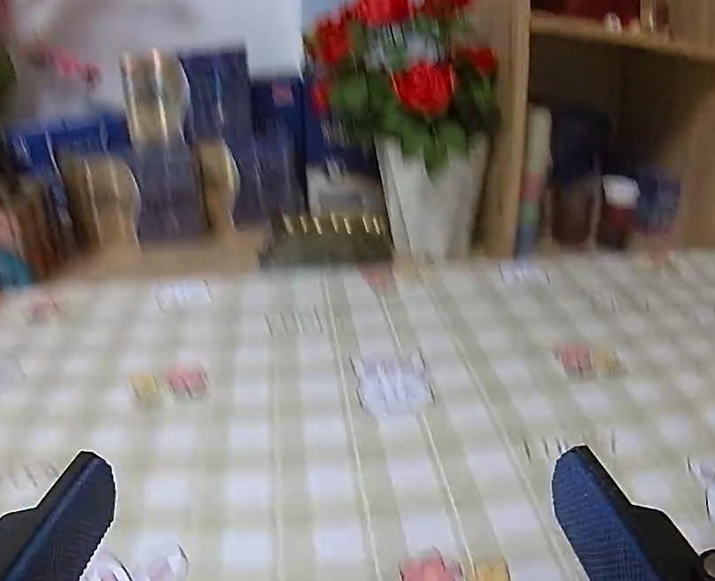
Could you estimate how far the surface at (x=711, y=435) is from the camera? Measure in mm.
=> ~434 millimeters
Could you estimate how far the surface at (x=639, y=83) is from the camera? Measure in mm.
=> ~977 millimeters
Could you estimate how far the surface at (x=590, y=65) is from the camera? Measure in mm.
=> ~1017 millimeters
Could you estimate how far the surface at (x=231, y=24) is from the camera? Measure in mm.
=> ~938 millimeters
Could you estimate how far the surface at (x=496, y=501) is from the camera? Measure in mm.
=> ~388 millimeters
Could you estimate how far the surface at (x=617, y=468) is from the camera? Measure in mm.
=> ~410 millimeters
Given 450 millimeters, is the surface at (x=359, y=326) nearer the camera than that?
=> no
